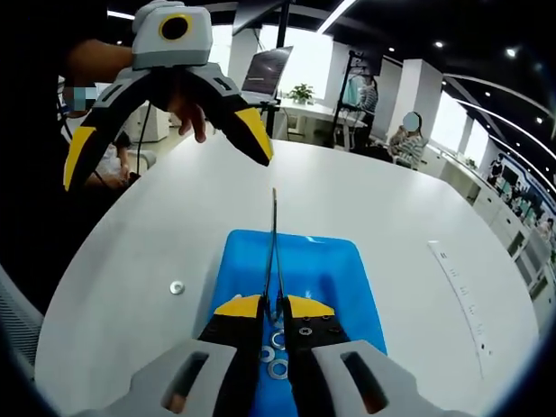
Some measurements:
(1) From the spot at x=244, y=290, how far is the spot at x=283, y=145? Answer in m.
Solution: 0.487
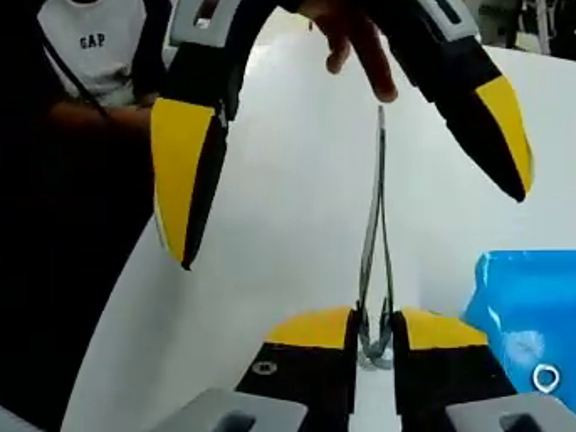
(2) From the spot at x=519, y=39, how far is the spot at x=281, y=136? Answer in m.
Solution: 2.204
